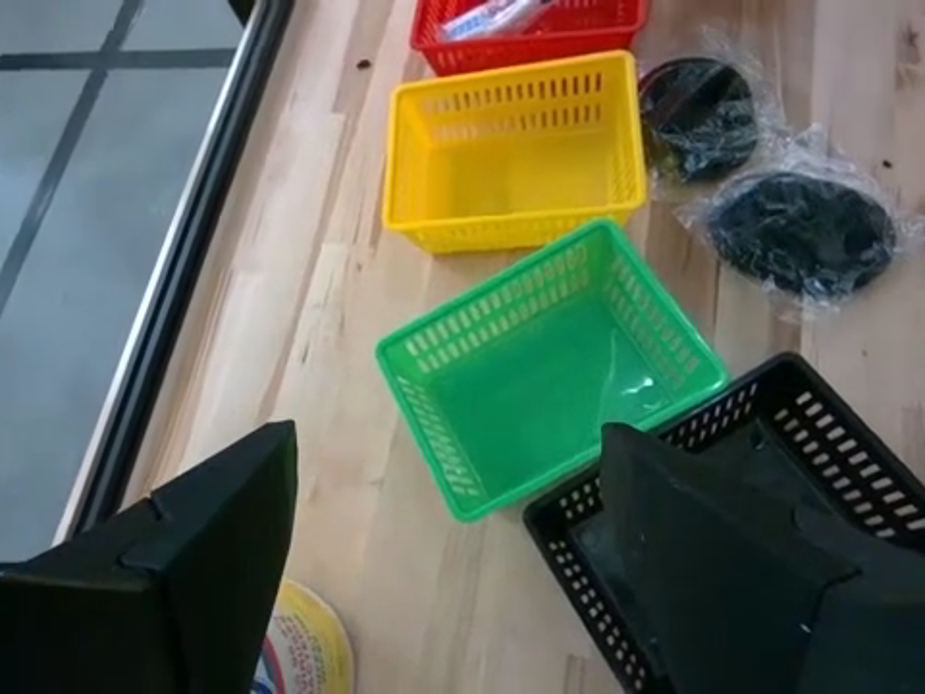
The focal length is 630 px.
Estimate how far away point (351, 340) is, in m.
0.425
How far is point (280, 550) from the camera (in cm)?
9.7
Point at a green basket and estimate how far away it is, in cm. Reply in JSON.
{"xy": [563, 349], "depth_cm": 38.1}
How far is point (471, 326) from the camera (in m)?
0.373
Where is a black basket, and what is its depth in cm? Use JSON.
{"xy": [777, 427], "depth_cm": 32.7}
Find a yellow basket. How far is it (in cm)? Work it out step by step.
Pixel: (515, 137)
Edges: (499, 69), (524, 245)
Size in pixels = sqrt((524 - 499)**2 + (245 - 69)**2) = 178 px
Physical size ~ 11.6 cm
Depth = focal length * physical size / size in pixels = 630 * 11.6 / 178 = 41.1 cm
